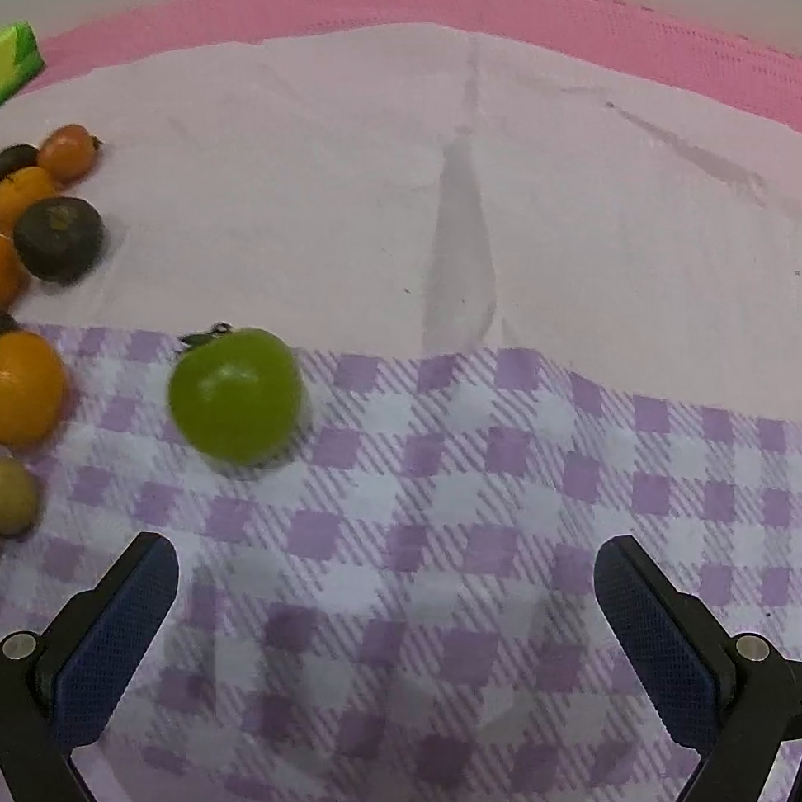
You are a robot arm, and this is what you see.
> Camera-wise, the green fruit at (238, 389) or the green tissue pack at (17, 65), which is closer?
The green fruit, I think.
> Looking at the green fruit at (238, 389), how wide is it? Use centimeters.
3.6 cm wide.
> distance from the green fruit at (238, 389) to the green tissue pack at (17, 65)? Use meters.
They're about 0.463 m apart.
